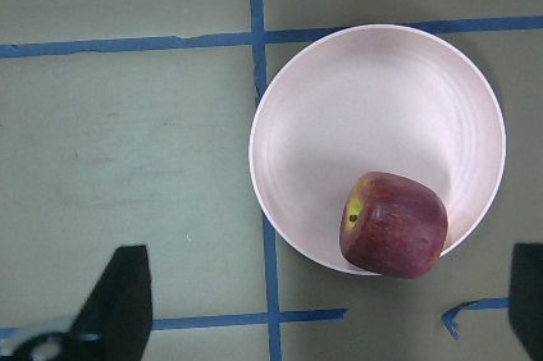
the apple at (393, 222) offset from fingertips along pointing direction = 24.3 cm.
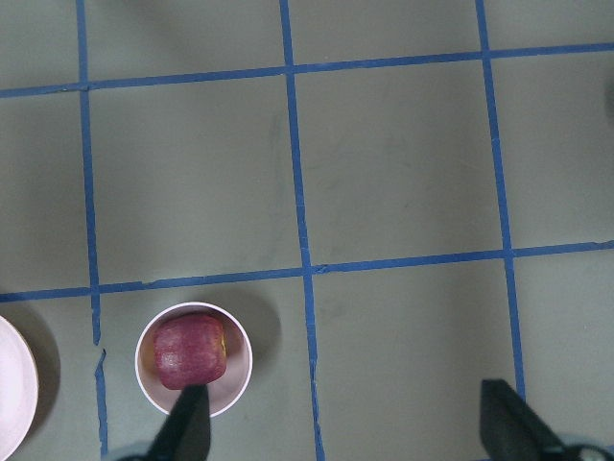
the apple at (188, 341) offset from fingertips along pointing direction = 28.8 cm.
